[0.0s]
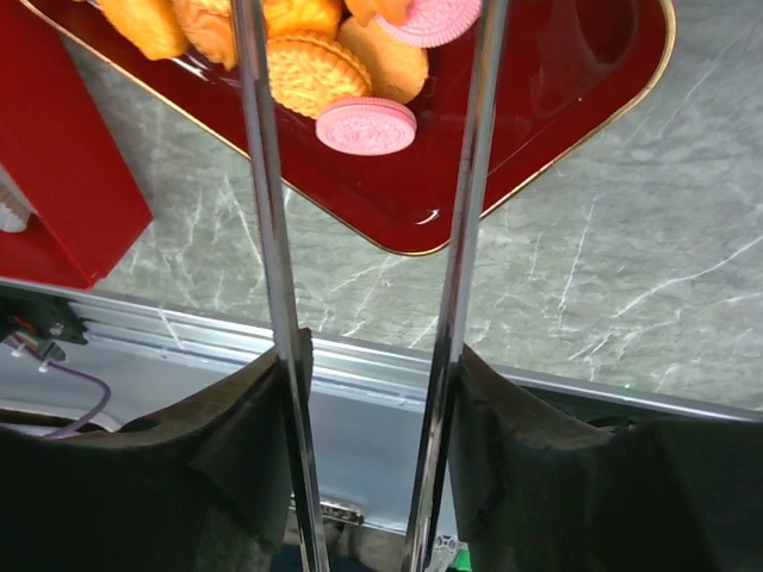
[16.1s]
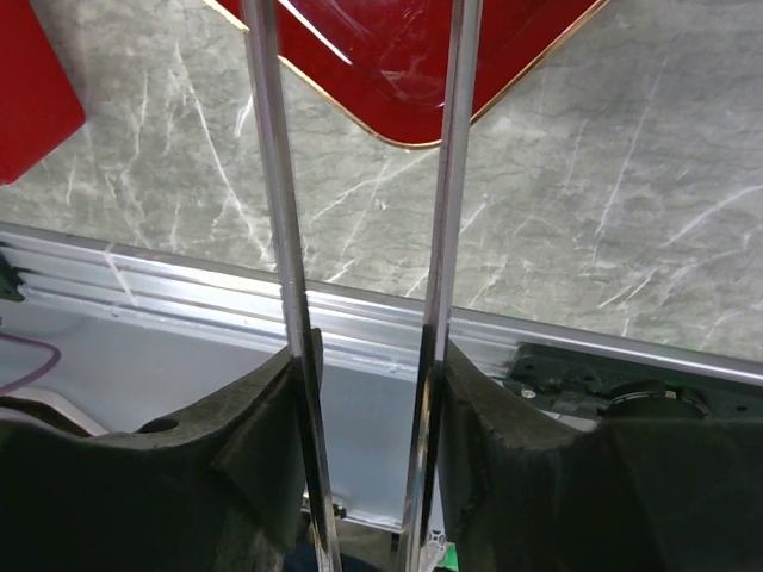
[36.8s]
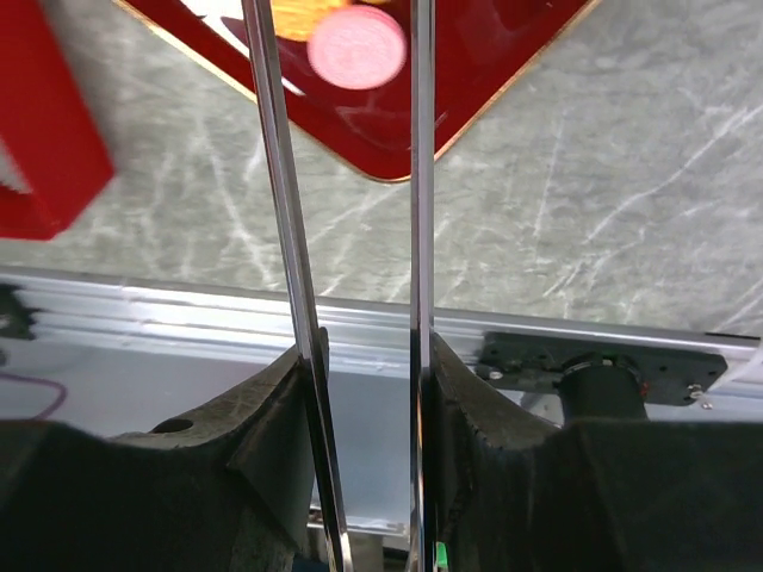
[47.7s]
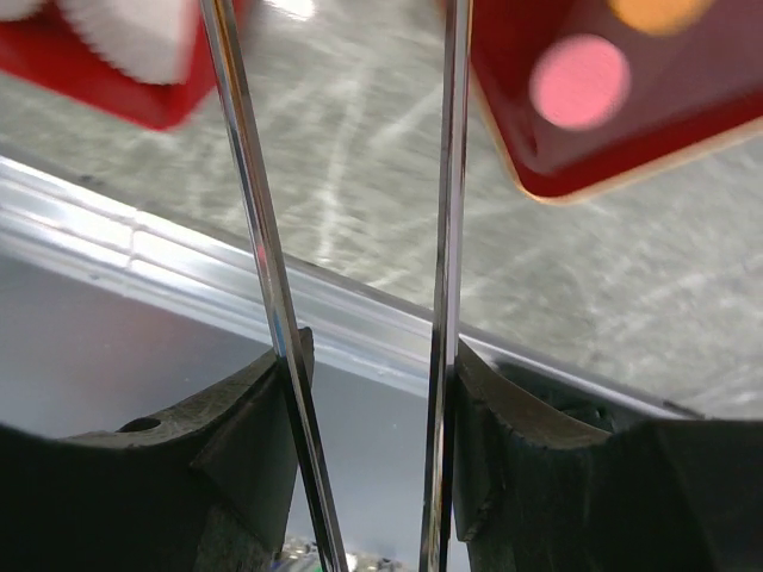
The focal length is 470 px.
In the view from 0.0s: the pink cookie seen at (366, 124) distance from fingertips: 0.103 m
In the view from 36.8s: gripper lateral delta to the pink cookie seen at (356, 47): Left by 0.012 m
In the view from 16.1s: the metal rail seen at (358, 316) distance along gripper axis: 0.114 m
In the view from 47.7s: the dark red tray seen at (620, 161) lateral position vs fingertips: Right by 0.133 m
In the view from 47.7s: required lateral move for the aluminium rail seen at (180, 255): Left
